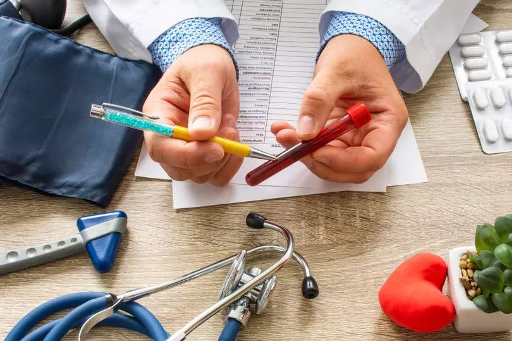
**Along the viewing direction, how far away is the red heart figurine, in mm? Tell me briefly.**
Roughly 531 millimeters.

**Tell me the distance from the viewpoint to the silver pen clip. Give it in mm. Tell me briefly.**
569 millimeters from the camera.

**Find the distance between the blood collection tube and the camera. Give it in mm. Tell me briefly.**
Maybe 590 millimeters.

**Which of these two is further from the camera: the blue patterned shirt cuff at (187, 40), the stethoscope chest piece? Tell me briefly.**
The blue patterned shirt cuff is deeper.

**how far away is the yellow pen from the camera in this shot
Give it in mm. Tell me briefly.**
Around 576 millimeters.

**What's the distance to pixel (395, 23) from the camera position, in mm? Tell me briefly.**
Somewhere near 649 millimeters.

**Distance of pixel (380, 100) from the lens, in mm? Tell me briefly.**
It's about 621 millimeters away.

